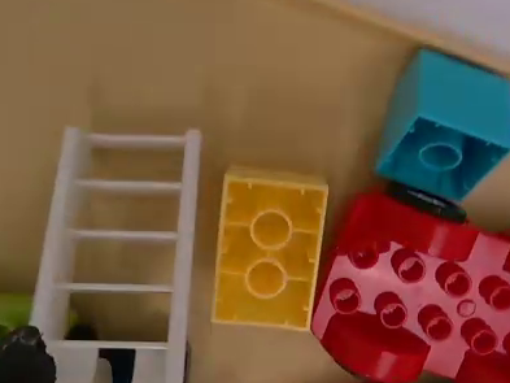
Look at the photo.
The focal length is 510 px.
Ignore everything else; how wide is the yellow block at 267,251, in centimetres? 3.3
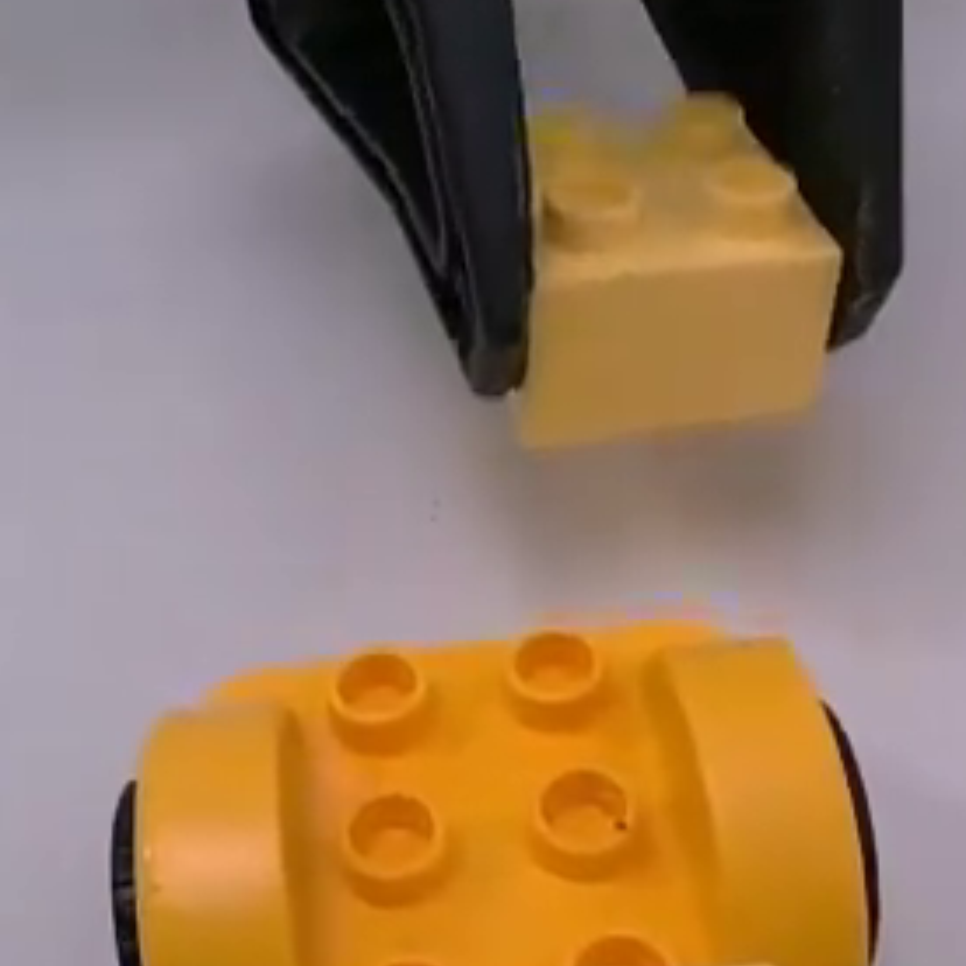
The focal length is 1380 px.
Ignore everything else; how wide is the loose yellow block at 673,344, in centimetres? 3.0
